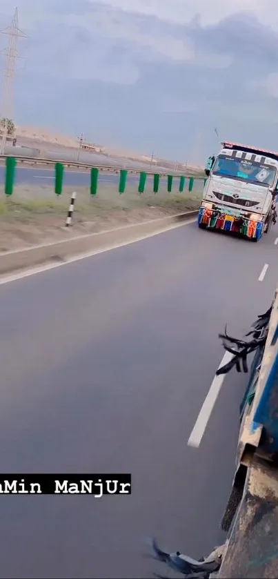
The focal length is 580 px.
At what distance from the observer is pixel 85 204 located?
20094mm

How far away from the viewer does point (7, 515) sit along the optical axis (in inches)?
146

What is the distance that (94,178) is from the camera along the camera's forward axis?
2089cm

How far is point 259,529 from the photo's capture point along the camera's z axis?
3.04 m

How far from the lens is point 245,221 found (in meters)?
19.1

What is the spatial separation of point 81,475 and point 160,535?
797mm

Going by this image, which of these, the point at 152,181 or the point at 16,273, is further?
the point at 152,181

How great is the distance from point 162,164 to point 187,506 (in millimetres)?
78007

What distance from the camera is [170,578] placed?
11.2 ft

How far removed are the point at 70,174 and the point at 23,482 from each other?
31.4 meters

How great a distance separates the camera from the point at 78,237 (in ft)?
42.7

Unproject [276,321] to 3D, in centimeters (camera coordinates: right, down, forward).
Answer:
(107, 25, 454)

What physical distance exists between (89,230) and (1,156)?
4.71m

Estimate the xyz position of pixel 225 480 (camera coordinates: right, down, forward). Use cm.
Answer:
(67, 149, 455)

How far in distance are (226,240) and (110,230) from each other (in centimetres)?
534

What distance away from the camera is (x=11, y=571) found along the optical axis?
10.7 ft

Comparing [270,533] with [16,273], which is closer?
[270,533]

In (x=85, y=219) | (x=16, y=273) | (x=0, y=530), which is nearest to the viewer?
(x=0, y=530)

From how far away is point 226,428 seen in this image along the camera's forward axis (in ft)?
17.8

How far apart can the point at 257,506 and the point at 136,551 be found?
91cm

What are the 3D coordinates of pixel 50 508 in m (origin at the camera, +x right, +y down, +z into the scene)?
(-0.58, 1.44, 3.82)

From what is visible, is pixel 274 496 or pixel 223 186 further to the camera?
pixel 223 186

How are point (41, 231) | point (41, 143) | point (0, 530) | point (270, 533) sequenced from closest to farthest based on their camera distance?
point (270, 533) < point (0, 530) < point (41, 231) < point (41, 143)
